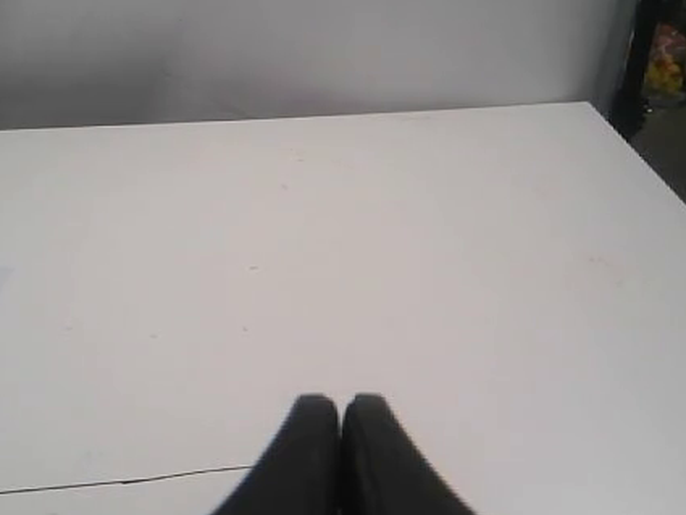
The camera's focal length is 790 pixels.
What's the depth of the spot at (241, 97) in this frame? I need it in cm. about 74.0 cm
What's the depth of the spot at (580, 55) in this frame? I need it in cm. about 74.2 cm
What's the depth of the spot at (615, 328) in this frame? I need it in cm. about 43.8 cm
